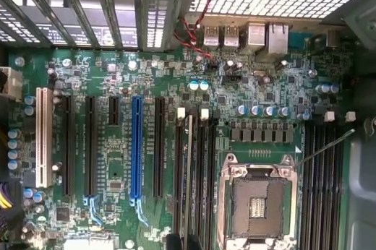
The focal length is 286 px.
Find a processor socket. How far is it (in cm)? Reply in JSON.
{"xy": [256, 204], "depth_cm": 27.0}
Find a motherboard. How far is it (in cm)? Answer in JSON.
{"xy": [110, 126], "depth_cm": 25.9}
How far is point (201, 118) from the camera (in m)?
0.25
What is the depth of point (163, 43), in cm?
23.6
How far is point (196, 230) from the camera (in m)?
0.27
